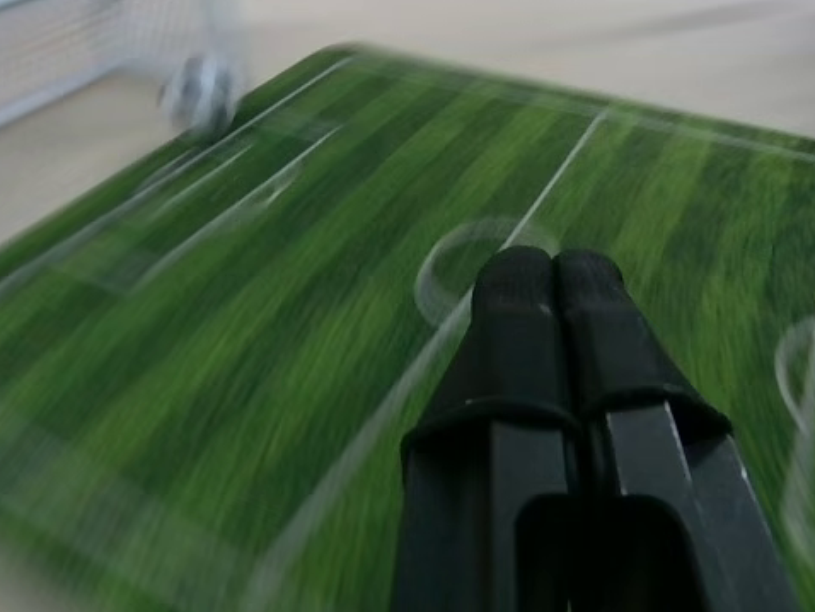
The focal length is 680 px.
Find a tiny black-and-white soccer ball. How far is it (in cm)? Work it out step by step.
Position in the image: (198, 99)
Edge pixels: (177, 127), (229, 70)
Size in pixels = √((229 − 177)² + (127 − 70)²) = 77 px
Actual size ≈ 2.5 cm
Distance = focal length × actual size ÷ size in pixels = 680 × 2.5 ÷ 77 = 22.1 cm
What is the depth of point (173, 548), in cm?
10.6
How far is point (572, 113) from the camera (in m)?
0.222
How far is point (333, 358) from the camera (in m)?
0.137
